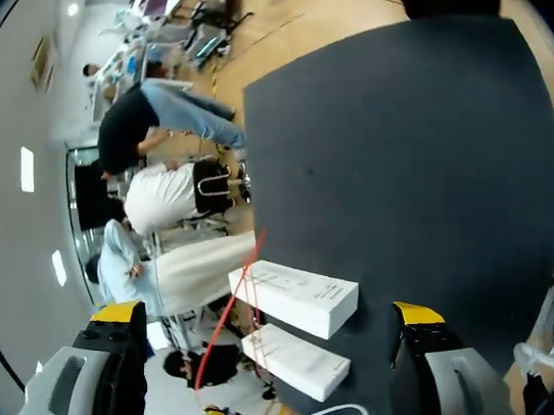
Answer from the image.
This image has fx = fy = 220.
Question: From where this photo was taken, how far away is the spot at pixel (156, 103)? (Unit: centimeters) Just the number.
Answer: 110.1

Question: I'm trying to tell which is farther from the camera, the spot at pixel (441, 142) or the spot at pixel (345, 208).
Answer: spot at pixel (345, 208)

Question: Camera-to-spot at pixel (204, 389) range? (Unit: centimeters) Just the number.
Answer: 197.5

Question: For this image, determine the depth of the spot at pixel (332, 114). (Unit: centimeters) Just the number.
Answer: 36.5

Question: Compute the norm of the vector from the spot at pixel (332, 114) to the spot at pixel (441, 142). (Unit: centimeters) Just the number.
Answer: 20.1

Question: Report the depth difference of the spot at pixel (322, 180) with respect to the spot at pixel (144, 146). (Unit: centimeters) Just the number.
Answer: -83.5

